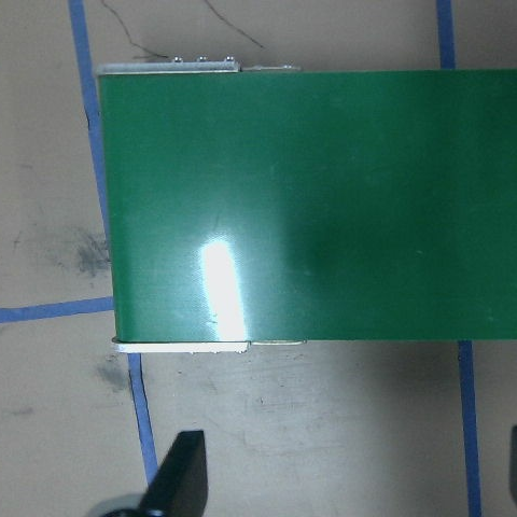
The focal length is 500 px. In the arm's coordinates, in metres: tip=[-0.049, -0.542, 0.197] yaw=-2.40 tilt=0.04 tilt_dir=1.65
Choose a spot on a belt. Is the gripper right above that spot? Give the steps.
Belt: pixel (377, 206)
Going straight down, the gripper lands at: (342, 328)
Offset right in the picture: about 0.020 m
Offset up in the picture: about 0.070 m
Picture right, in the arm's axes = (cos(yaw), sin(yaw)) = (cos(-2.40), sin(-2.40)) = (-0.737, -0.675)
Picture up, in the arm's axes = (-sin(yaw), cos(yaw)) = (0.675, -0.737)
Move = offset right * picture right + offset up * picture up = 0.020 * (-0.737, -0.675) + 0.070 * (0.675, -0.737) = (0.033, -0.065) m
Target = tip + move = (-0.049, -0.542) + (0.033, -0.065) = (-0.016, -0.607) m
Length of the move = sqrt(0.033^2 + (-0.065)^2) = 0.073 m
Lined up (within 0.02 m)? 0.073 >= 0.02, so no
